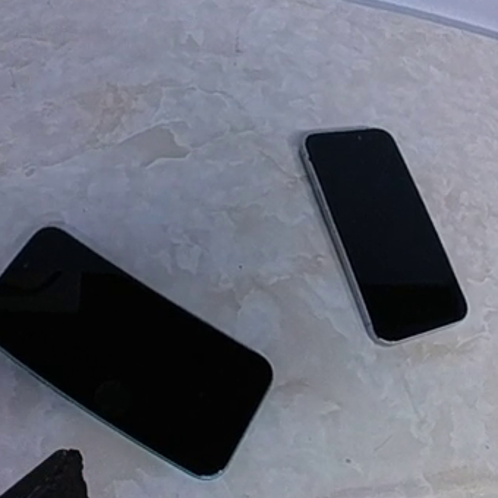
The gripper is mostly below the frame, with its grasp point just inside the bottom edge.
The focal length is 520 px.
Query: By how much, and which way, is the phone at (182, 388) off to the side of the gripper? Use millimetres. A rough figure will do. Just the number. Positive means right.
Result: -57
Query: The phone at (182, 388): how far in front of the fingers, along the direction the hand points? Use millimetres. A rough figure will do. Just the number.
Result: 117
